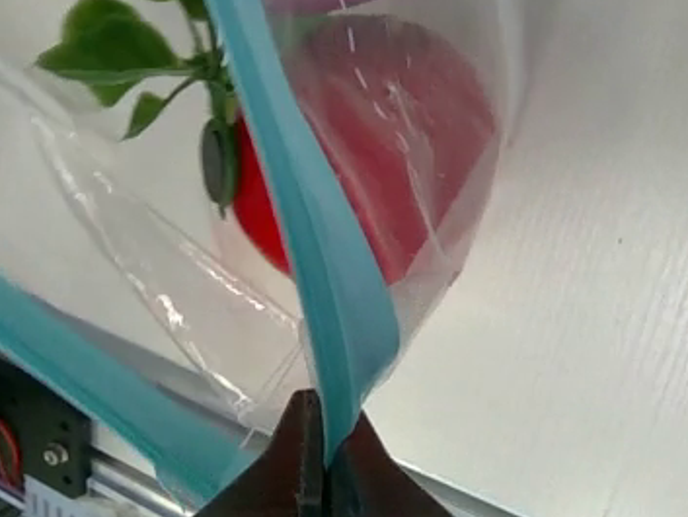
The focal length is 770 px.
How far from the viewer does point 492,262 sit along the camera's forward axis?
287mm

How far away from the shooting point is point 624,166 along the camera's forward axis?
0.838ft

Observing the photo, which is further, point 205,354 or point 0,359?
point 0,359

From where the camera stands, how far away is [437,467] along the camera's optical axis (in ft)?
1.079

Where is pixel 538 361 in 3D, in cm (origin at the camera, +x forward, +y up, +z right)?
(29.1, -4.0, 7.4)

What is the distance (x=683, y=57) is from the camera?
0.781 ft

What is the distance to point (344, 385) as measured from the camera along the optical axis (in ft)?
0.400

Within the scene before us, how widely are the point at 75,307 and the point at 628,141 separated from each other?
28.5 cm

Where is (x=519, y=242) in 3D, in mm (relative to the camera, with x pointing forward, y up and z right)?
(280, 5, 64)

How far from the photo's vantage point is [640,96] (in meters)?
0.247

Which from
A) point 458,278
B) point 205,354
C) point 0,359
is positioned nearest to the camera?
point 458,278

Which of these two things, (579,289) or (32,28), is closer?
(579,289)

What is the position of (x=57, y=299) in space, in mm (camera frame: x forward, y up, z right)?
(407, -22, -154)

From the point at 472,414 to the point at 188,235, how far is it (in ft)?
0.489

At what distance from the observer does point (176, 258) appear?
356mm

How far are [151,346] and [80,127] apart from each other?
11.1 centimetres

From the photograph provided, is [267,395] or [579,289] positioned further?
[267,395]

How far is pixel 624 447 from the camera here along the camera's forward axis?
287 millimetres

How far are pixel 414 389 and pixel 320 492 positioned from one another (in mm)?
228

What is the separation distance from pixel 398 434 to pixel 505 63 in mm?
162

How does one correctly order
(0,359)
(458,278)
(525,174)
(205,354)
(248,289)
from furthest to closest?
(0,359), (205,354), (248,289), (458,278), (525,174)

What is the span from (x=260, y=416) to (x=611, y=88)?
0.702ft

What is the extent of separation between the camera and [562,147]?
26.3 cm
